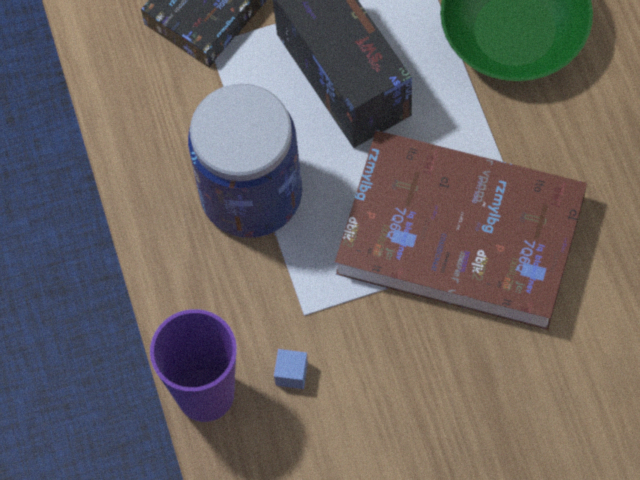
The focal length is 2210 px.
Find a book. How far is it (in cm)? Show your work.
Pixel: (461, 229)
Endpoints: (354, 201), (567, 256)
Span in pixels = sqrt((567 - 354)^2 + (256 - 201)^2) = 220 px
Actual span ≈ 18.5 cm
Distance from the camera = focal length * actual span / span in pixels = 2210 * 18.5 / 220 = 185.8 cm
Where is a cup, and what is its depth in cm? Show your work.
Pixel: (196, 362)
Endpoints: (152, 363), (235, 367)
Span in pixels = sqrt((235 - 152)^2 + (367 - 363)^2) = 83 px
Actual span ≈ 6.7 cm
Distance from the camera = focal length * actual span / span in pixels = 2210 * 6.7 / 83 = 178.4 cm
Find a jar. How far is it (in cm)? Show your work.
Pixel: (245, 160)
Endpoints: (193, 168), (298, 153)
Span in pixels = sqrt((298 - 193)^2 + (168 - 153)^2) = 106 px
Actual span ≈ 8.6 cm
Distance from the camera = focal length * actual span / span in pixels = 2210 * 8.6 / 106 = 179.3 cm
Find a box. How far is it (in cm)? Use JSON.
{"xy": [346, 64], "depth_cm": 186.0}
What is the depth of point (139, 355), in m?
2.534
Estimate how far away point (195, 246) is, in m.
1.888
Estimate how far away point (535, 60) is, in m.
1.938
